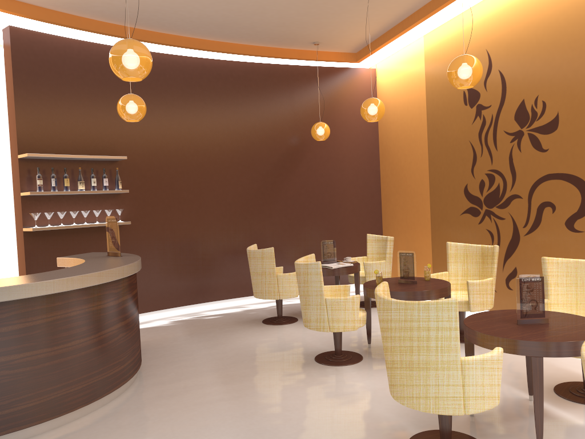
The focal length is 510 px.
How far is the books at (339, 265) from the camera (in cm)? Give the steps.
Endpoints: (322, 267), (352, 263)
Real size ≈ 40.3 cm
Size in the image = √((352 − 322)² + (267 − 263)²) = 30 px
Distance from the camera = focal length × real size / size in the image = 510 × 40.3 / 30 = 685.1 cm
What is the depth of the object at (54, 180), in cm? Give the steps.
Endpoints: (53, 167), (54, 191)
Real size ≈ 29.3 cm
Size in the image = √((54 − 53)² + (191 − 167)²) = 24 px
Distance from the camera = focal length × real size / size in the image = 510 × 29.3 / 24 = 622.6 cm
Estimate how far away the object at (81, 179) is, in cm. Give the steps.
Endpoints: (80, 167), (81, 191)
Real size ≈ 29.6 cm
Size in the image = √((81 − 80)² + (191 − 167)²) = 24 px
Distance from the camera = focal length × real size / size in the image = 510 × 29.6 / 24 = 629.0 cm
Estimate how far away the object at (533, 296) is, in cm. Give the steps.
Endpoints: (530, 274), (532, 323)
Real size ≈ 33.2 cm
Size in the image = √((532 − 530)² + (323 − 274)²) = 49 px
Distance from the camera = focal length × real size / size in the image = 510 × 33.2 / 49 = 345.6 cm
